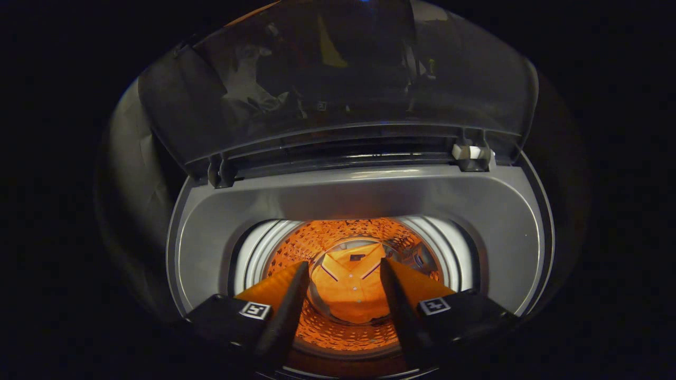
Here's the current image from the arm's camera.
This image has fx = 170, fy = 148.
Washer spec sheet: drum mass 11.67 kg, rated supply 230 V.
Query: How much distance lies between the surface at [259, 218] and the surface at [274, 150], point to point? Use a full sentence.
Result: The estimated distance from the surface at [274, 150] to the surface at [259, 218] is 8.8 centimetres.
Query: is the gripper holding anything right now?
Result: No, nothing visible between the fingers.
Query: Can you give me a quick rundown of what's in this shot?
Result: The camera looks down into an open top-loading washing machine with a grey top and a dark see-through lid raised at the back. The perforated drum looks orange inside, and two dark gripper fingers with black and white markers reach in from the bottom of the view. Everything around the machine is very dark.
Query: Work out how far the top-loading washing machine located at [359, 198] is from the surface at [469, 237]. Use a full sentence.
Result: The distance from the top-loading washing machine located at [359, 198] to the surface at [469, 237] is 13.2 centimetres.
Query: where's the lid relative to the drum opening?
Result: Raised, behind and above the opening.
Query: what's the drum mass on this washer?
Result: The drum mass is 11.67 kg.
